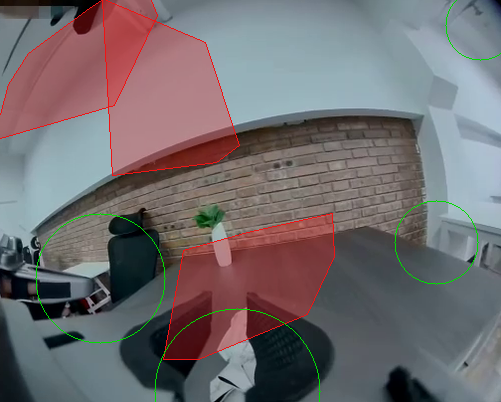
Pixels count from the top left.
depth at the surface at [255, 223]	883 mm
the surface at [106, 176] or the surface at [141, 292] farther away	The surface at [106, 176]
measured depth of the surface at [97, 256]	982 mm
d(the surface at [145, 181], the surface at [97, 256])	1025 mm
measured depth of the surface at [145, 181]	931 mm
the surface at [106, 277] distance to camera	785 mm
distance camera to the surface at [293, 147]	867 mm
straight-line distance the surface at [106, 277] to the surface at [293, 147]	1678 mm
